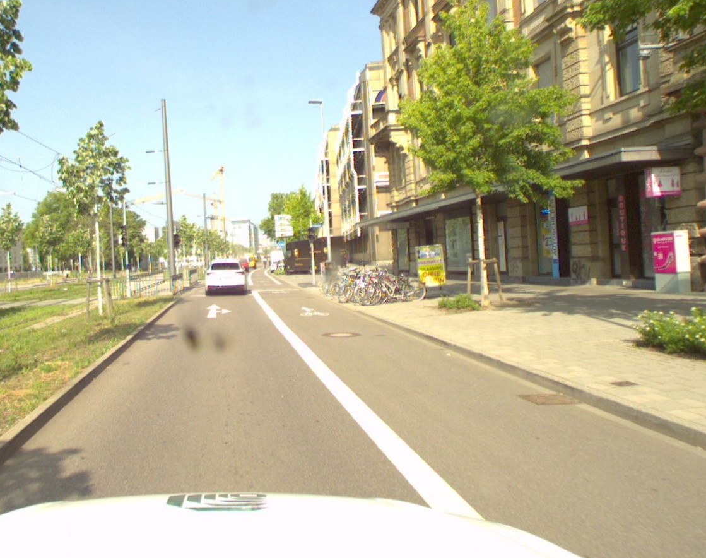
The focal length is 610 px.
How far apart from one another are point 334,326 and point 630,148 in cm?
793

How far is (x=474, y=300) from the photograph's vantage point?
17817mm

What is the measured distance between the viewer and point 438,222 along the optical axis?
31646 millimetres

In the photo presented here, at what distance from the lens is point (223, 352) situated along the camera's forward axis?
9977mm

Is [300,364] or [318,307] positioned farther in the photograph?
[318,307]

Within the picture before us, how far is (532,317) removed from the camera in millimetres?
13126

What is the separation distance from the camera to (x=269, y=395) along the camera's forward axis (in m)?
6.94

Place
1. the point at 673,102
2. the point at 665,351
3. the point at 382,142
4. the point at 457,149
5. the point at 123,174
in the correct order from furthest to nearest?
1. the point at 382,142
2. the point at 123,174
3. the point at 457,149
4. the point at 673,102
5. the point at 665,351

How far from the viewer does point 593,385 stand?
287 inches

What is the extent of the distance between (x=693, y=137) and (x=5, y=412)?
52.7 feet

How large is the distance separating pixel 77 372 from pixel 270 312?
1035 centimetres

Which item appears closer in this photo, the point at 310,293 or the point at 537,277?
the point at 537,277

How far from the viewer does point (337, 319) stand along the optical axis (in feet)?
50.4

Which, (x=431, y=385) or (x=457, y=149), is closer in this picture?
(x=431, y=385)

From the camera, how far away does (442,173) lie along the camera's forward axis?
1549cm

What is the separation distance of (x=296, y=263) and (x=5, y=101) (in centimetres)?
4741

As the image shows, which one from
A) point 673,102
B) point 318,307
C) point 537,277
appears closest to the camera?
point 673,102

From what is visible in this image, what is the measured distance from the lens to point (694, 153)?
53.4 feet

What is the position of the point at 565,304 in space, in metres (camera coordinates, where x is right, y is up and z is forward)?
(4.40, -0.53, 14.97)

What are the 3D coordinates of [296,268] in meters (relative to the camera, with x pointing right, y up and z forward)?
(-5.37, 0.87, 54.20)

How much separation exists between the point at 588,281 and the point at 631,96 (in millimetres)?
5297

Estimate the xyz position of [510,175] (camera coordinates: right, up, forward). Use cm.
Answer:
(345, 240, 1559)

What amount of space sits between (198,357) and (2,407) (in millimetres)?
4003
